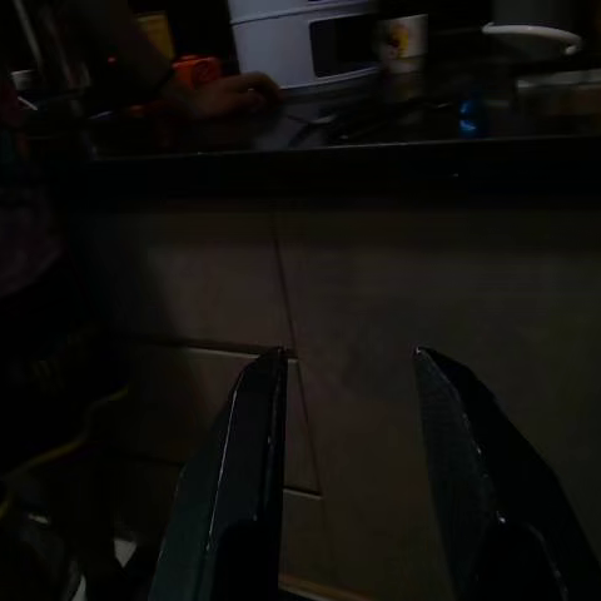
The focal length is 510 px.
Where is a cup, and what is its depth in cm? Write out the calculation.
Pixel: (401, 36)
Endpoints: (377, 43), (427, 43)
Apparent size = 427 - 377 = 50 px
Actual size: about 8.1 cm
Distance = focal length * actual size / apparent size = 510 * 8.1 / 50 = 82.6 cm
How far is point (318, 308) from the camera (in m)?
0.499
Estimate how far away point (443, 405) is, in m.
0.089
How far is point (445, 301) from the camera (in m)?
0.441
